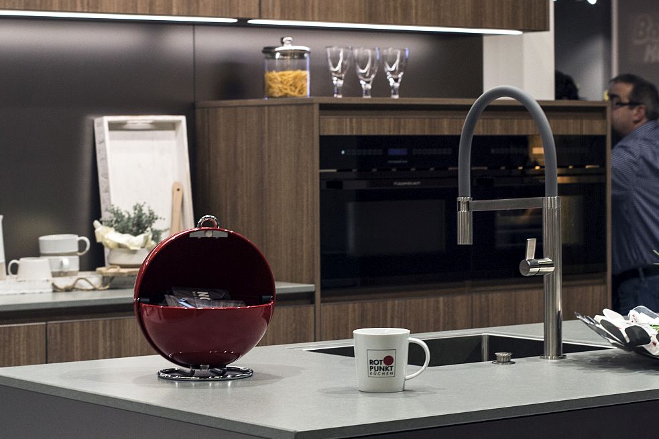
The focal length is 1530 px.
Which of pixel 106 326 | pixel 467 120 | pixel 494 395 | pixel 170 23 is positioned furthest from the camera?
pixel 170 23

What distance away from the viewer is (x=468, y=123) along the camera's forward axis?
9.75 ft

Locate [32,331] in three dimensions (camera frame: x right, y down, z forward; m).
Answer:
(-0.84, 0.31, 4.28)

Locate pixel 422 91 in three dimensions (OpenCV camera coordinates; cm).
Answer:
(35, -48, 570)

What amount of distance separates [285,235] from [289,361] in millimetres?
1966

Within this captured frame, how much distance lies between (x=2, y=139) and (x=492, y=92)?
2353 millimetres

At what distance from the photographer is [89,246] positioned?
4.98 meters

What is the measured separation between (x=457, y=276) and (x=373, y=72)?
771 millimetres

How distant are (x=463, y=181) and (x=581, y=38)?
14057 mm

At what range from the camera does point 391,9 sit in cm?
525

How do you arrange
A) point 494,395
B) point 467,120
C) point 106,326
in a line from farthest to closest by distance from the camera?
point 106,326 → point 467,120 → point 494,395

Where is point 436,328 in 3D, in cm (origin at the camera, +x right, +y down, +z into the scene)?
(36, 36, 509)

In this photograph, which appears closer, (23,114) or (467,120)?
(467,120)

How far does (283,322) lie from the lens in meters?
4.75

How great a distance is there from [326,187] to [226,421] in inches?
103

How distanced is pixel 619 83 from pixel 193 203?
187 centimetres

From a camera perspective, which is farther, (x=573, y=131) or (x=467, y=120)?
(x=573, y=131)

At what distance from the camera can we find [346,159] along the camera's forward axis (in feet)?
16.0

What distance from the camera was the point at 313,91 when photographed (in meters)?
5.52

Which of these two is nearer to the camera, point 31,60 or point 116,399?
point 116,399

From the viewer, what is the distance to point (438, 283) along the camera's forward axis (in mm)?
5142

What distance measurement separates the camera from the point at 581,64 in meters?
16.6

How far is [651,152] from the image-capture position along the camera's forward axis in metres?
5.70
